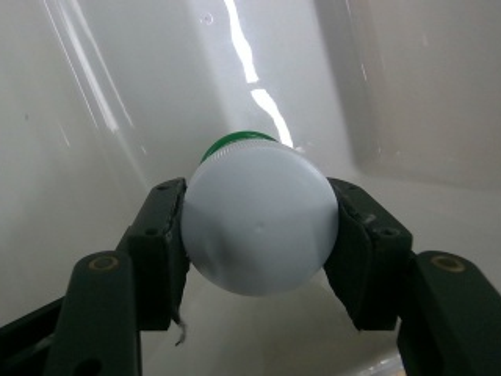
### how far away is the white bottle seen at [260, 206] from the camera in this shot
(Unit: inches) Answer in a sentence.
Along the camera's viewing axis, the white bottle seen at [260, 206] is 3.4 inches out.

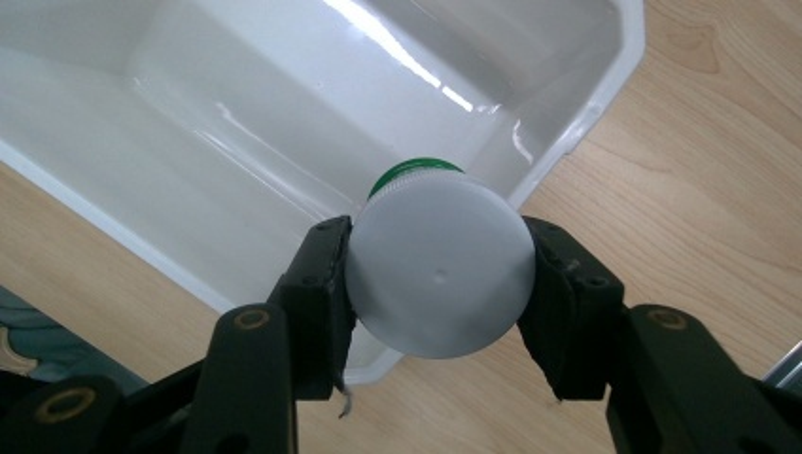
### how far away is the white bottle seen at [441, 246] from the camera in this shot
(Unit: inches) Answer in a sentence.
Along the camera's viewing axis, the white bottle seen at [441, 246] is 3.5 inches out.

